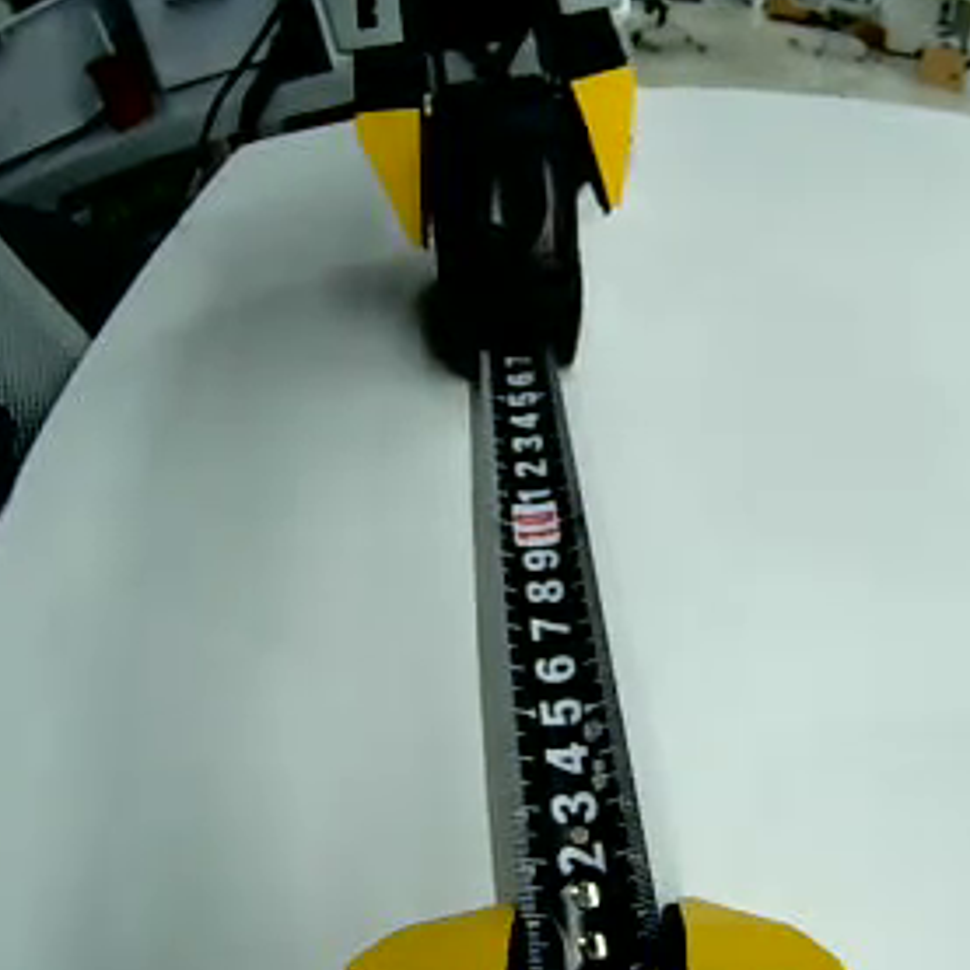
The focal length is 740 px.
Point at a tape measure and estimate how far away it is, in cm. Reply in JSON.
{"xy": [562, 779], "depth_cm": 13.5}
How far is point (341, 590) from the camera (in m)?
0.181
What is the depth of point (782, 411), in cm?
22.2
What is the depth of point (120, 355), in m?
0.269
